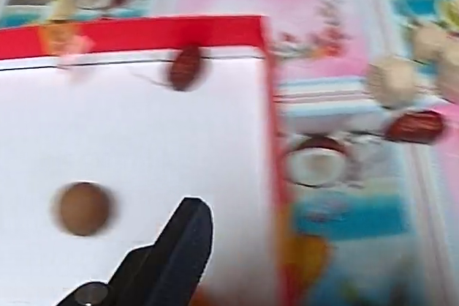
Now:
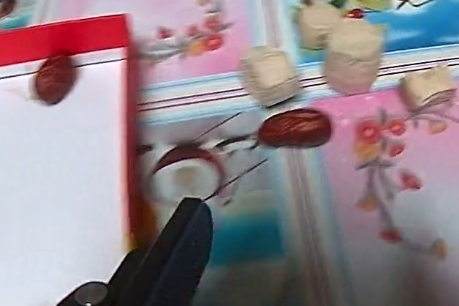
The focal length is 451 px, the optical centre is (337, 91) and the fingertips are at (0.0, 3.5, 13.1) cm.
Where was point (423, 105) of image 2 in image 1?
out of view
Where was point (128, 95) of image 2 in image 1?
[267, 88]
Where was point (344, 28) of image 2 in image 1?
[456, 46]
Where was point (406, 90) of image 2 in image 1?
out of view
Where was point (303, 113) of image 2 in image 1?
[427, 114]
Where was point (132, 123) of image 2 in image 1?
[272, 112]
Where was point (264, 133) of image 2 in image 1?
[397, 129]
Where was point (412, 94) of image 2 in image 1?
out of view
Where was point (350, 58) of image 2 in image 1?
out of view
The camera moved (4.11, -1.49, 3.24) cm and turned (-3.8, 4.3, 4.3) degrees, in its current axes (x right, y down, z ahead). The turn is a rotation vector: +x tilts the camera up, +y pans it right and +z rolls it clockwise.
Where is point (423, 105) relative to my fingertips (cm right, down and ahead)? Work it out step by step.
In image 1: out of view, so can't triangulate
Depth ~ 20.0 cm
Right of the camera = (x - centre x) * depth / focal length = (423 - 337) * 20.0 / 451 = 3.8 cm
Down from the camera = (y - centre y) * depth / focal length = (105 - 91) * 20.0 / 451 = 0.6 cm
From the fingertips = (right, down, depth) - fingertips = (3.8, 0.6, 20.0) - (0.0, 3.5, 13.1) = (3.8, -2.9, 6.9) cm
If I closed now, would that point be between the fingertips? no
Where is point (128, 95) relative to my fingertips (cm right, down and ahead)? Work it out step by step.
In image 1: (267, 88)
Lens distortion: too large to triangulate
Depth ~ 17.5 cm
Right of the camera ~ -8.8 cm
Down from the camera ~ 0.2 cm
From the fingertips = (right, down, depth) - fingertips = (-8.8, 0.2, 17.5) - (0.0, 3.5, 13.1) = (-8.8, -3.3, 4.4) cm
If I closed now, would that point be between the fingertips? no
